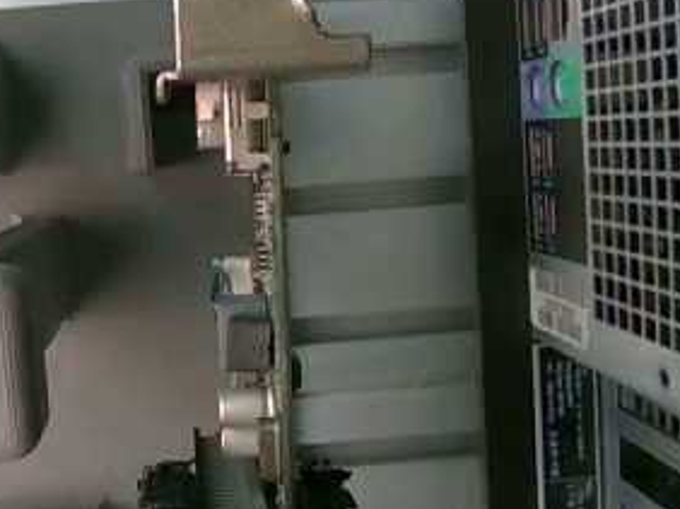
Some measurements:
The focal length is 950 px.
What's the distance to the surface at (x=290, y=124) from the camera position? I need it in m. -> Approx. 0.285 m.
Where along the depth axis is the surface at (x=382, y=15), counting from the camera? I need it in m. -> Approx. 0.285 m.
Straight-line distance, the surface at (x=546, y=206) to the surface at (x=143, y=442)? I need it in m. -> Approx. 0.134 m.
Under 0.7 m from the camera, the surface at (x=396, y=305)? -> Yes.
What's the range from the camera to the surface at (x=546, y=206)? I need it in m. -> Approx. 0.271 m.
Please give distance of the surface at (x=599, y=18) from the surface at (x=290, y=124). I need it in m. -> Approx. 0.093 m.
Which is further off, the surface at (x=599, y=18) or the surface at (x=399, y=242)? -> The surface at (x=399, y=242).
